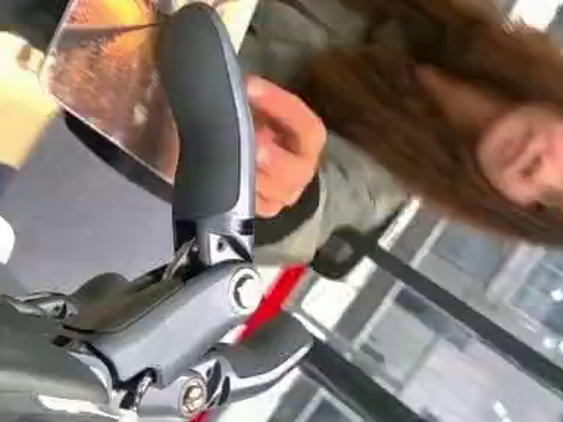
Q1. Roughly how far is the surface at <388, 318> from the surface at <365, 418> in the actual scene?
A1. About 50 centimeters

Q2. Camera distance of the surface at <2, 87>?
A2. About 61 centimeters

Q3. How far from the surface at <2, 87> is the surface at <460, 368>?
A3. About 292 centimeters

